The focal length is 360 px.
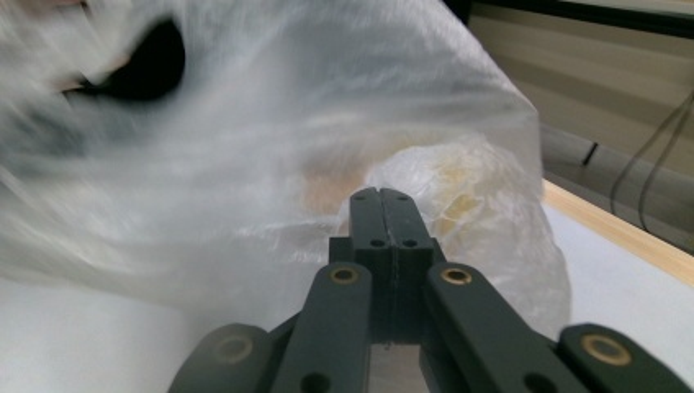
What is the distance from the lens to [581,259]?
323 millimetres

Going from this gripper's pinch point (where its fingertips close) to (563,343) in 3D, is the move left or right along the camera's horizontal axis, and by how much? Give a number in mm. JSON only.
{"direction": "right", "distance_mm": 25}

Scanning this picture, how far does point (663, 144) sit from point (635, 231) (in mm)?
1097

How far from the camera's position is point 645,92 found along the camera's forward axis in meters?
1.143

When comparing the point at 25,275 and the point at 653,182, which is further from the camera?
the point at 653,182

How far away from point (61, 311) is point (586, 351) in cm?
37.2

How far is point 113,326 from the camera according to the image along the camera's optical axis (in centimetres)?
28.2

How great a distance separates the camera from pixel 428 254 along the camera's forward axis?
3.14 inches

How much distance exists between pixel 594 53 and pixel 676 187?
0.737 metres

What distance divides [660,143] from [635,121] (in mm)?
99

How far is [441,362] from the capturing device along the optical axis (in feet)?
0.219

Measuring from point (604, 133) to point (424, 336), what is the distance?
153.7 centimetres

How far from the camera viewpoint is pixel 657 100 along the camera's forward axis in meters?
1.127

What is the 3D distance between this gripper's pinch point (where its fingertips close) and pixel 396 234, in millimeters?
28

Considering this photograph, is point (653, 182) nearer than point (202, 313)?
No

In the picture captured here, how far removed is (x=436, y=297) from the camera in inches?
2.60

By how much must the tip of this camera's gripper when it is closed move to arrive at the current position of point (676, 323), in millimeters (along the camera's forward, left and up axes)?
(159, -244, -91)

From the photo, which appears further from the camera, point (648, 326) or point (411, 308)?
point (648, 326)

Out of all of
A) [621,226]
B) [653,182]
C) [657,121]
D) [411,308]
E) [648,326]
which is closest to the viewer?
[411,308]

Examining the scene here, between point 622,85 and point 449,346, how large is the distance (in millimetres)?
1500

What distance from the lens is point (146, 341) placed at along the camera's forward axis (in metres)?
0.270

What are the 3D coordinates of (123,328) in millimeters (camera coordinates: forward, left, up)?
(280, 176, -105)

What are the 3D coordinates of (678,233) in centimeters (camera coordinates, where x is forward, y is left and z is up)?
(129.2, -121.4, -13.6)

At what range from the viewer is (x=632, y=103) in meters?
1.183

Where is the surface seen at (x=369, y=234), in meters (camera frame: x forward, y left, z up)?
(0.086, -0.005, -0.009)

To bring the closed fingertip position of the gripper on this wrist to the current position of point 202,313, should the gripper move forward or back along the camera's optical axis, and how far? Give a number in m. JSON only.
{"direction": "forward", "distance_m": 0.171}

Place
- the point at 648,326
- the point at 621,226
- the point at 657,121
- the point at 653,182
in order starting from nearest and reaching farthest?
the point at 648,326, the point at 621,226, the point at 657,121, the point at 653,182
